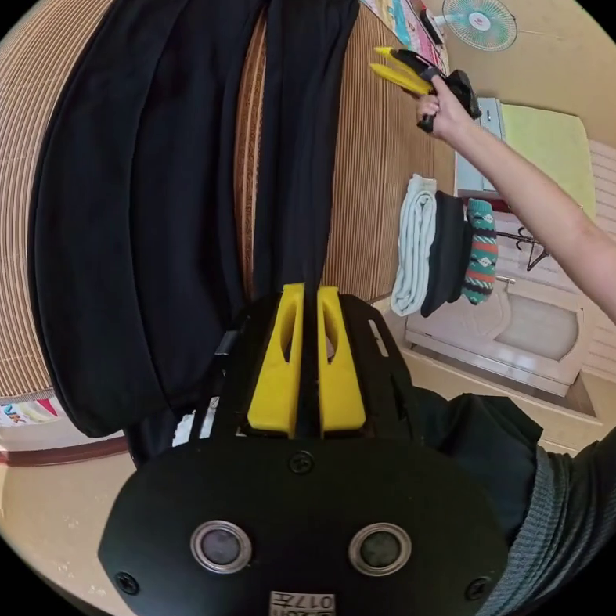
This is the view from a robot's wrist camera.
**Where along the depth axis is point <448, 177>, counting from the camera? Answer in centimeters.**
around 67.4 centimetres

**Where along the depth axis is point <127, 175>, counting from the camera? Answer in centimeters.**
around 13.2 centimetres

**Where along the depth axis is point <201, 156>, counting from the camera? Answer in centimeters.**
around 16.9 centimetres

